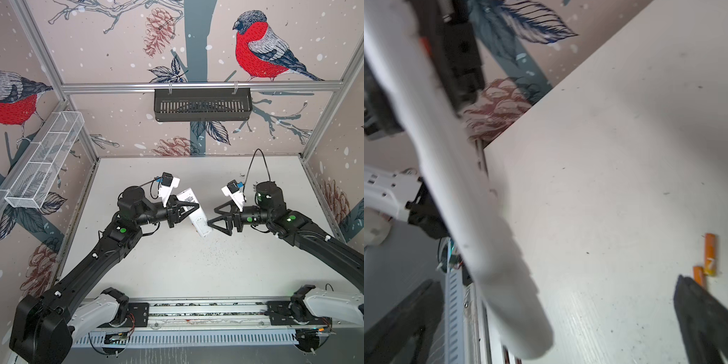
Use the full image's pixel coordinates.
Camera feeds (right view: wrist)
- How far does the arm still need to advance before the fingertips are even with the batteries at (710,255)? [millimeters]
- ~124 mm
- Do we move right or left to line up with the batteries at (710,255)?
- right
